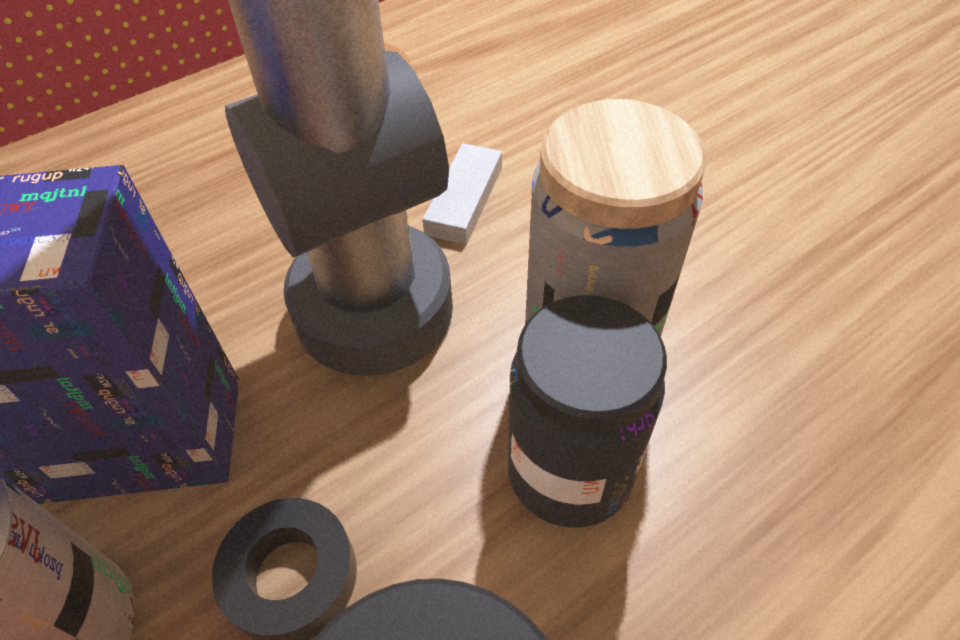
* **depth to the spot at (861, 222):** 457 mm.
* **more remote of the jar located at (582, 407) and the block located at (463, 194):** The block.
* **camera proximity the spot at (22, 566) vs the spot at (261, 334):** The spot at (22, 566).
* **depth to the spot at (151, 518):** 346 mm.
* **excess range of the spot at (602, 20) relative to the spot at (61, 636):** 345 mm.
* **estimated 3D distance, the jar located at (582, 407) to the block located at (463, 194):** 236 mm.
